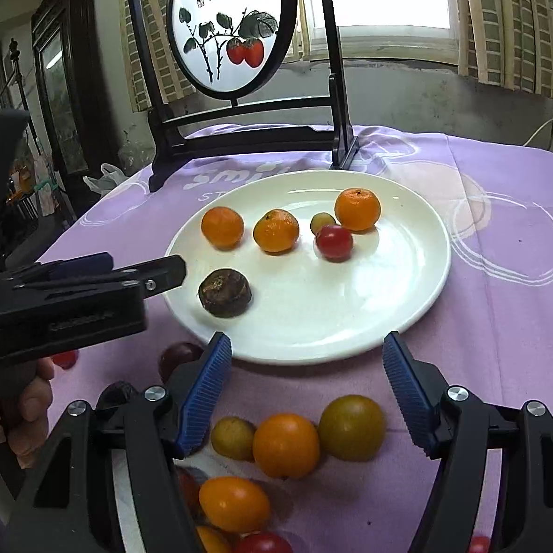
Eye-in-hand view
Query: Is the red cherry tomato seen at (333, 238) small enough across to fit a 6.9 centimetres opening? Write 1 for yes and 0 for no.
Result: 1
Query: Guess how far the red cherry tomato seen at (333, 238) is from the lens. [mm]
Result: It's roughly 236 millimetres from the lens.
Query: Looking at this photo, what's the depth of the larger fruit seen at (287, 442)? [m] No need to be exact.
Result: 0.13 metres, roughly.
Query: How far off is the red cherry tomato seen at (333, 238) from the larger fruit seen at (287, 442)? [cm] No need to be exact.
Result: Approximately 16 centimetres.
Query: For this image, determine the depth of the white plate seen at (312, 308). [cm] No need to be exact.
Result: I'd estimate 22 centimetres.
